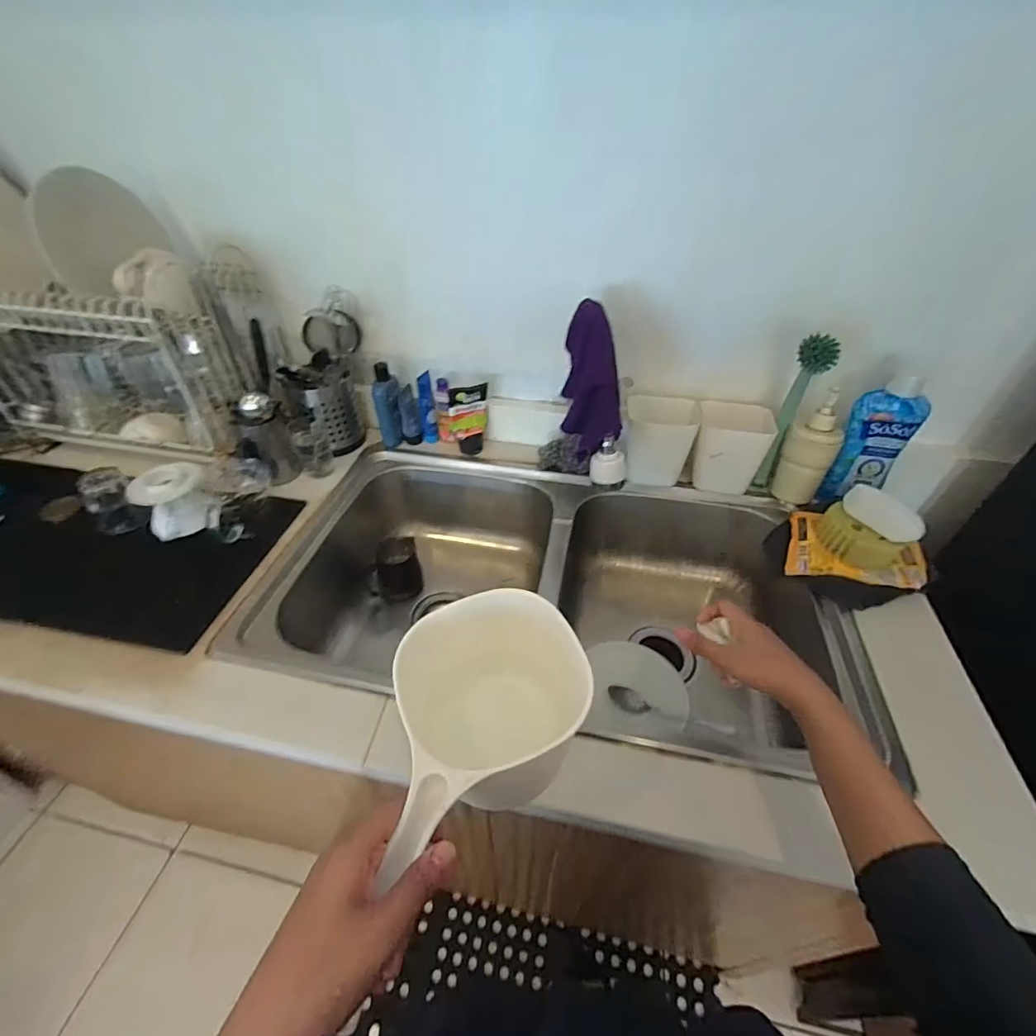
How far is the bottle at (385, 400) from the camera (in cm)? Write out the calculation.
Edges: (383, 361), (390, 449)
Actual size ≈ 16.6 cm
Size in the image = √((390 - 383)² + (449 - 361)²) = 88 px
Focal length ≈ 470 px
Depth = focal length × actual size / size in the image = 470 × 16.6 / 88 = 88.7 cm
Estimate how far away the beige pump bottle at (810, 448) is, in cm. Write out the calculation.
Edges: (839, 389), (777, 500)
Actual size ≈ 20.3 cm
Size in the image = √((839 - 777)² + (500 - 389)²) = 127 px
Depth = focal length × actual size / size in the image = 470 × 20.3 / 127 = 75.1 cm
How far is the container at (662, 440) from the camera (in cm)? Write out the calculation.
Edges: (662, 396), (662, 486)
Actual size ≈ 15.7 cm
Size in the image = 486 - 396 = 90 px
Depth = focal length × actual size / size in the image = 470 × 15.7 / 90 = 82.0 cm
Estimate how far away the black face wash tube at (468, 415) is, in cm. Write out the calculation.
Edges: (470, 385), (470, 456)
Actual size ≈ 13.1 cm
Size in the image = 456 - 385 = 71 px
Depth = focal length × actual size / size in the image = 470 × 13.1 / 71 = 86.7 cm
